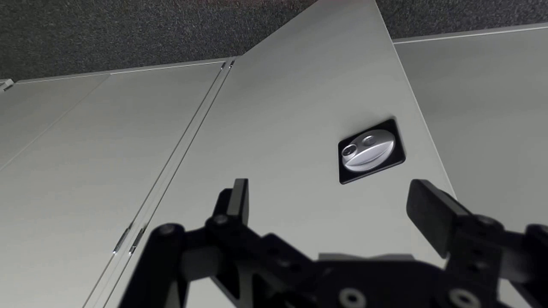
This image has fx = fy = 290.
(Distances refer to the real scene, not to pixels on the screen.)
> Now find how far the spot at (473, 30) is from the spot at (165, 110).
That's roughly 127.0 cm.
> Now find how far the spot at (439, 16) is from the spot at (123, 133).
That's roughly 129.6 cm.
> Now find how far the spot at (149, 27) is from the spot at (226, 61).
That's roughly 39.0 cm.
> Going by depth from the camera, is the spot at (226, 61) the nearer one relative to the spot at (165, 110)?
No.
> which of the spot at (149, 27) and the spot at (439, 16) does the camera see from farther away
The spot at (149, 27) is further away.
